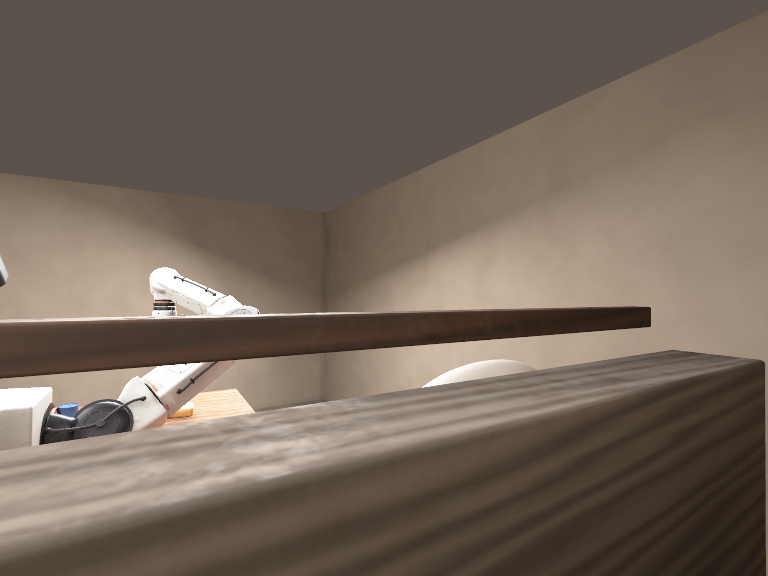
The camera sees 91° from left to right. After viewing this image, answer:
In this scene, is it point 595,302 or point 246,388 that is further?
point 246,388

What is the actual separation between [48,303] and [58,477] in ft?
13.960

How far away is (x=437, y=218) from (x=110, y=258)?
321.7cm

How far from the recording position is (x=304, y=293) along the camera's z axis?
476.0 centimetres

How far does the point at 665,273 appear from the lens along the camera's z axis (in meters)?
1.628

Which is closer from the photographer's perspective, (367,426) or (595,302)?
(367,426)

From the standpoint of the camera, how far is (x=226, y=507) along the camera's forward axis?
29.1 cm

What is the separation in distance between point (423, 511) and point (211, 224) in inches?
173.07

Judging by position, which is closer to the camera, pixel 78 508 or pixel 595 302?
pixel 78 508

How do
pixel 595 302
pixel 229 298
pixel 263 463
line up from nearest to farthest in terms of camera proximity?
pixel 263 463 → pixel 229 298 → pixel 595 302

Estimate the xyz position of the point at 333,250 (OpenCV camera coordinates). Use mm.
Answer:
(-622, -462, 4678)

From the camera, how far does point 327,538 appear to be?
0.333 metres

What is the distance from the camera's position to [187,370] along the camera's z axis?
87.2 cm

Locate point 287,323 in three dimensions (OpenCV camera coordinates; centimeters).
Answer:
(-14.2, 5.2, 55.9)

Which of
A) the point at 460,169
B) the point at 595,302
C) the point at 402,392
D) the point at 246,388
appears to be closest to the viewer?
the point at 402,392

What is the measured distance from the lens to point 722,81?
147.2 centimetres

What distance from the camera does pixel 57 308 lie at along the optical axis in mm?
3532

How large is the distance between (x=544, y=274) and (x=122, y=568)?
7.157 ft

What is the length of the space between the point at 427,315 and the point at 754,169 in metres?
1.533

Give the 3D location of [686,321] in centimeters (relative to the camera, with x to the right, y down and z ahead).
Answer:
(124.3, 13.8, 156.1)

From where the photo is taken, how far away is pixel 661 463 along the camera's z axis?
646mm

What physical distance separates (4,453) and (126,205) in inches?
166.26

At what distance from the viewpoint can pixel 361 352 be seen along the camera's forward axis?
400.8 cm
